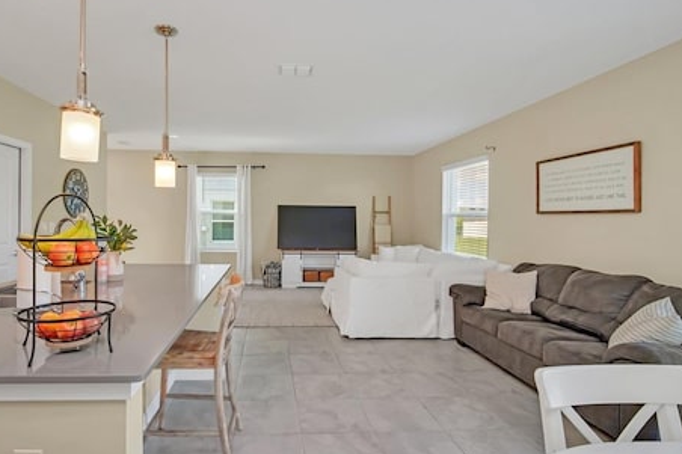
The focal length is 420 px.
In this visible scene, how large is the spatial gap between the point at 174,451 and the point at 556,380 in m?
1.91

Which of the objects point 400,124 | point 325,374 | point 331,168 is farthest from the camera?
point 331,168

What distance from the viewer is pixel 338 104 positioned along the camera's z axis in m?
4.62

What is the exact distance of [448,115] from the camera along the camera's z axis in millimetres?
5172

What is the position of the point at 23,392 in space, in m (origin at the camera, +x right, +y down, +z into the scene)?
(-0.84, 0.44, 1.01)

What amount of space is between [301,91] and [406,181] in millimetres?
4723

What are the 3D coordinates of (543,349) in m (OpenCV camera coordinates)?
(1.38, 0.85, 3.07)

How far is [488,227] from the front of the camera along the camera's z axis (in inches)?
227

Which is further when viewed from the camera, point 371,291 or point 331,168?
point 331,168

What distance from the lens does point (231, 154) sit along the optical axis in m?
7.83

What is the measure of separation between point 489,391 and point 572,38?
254 centimetres

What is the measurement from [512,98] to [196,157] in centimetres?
548

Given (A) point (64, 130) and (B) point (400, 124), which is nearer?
(A) point (64, 130)

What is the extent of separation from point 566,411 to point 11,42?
3.86 m

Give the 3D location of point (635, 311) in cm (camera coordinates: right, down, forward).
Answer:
(196, 57, 306)

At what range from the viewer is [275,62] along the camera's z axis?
3.31m

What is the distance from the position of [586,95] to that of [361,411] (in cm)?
338

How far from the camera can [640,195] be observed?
139 inches

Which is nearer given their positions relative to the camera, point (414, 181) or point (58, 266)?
point (58, 266)

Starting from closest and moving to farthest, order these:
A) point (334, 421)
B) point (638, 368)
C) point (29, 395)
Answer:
point (29, 395) < point (638, 368) < point (334, 421)

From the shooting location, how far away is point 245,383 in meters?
3.08

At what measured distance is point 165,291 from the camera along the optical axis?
7.20ft

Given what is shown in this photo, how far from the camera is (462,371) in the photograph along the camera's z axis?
3.58 meters
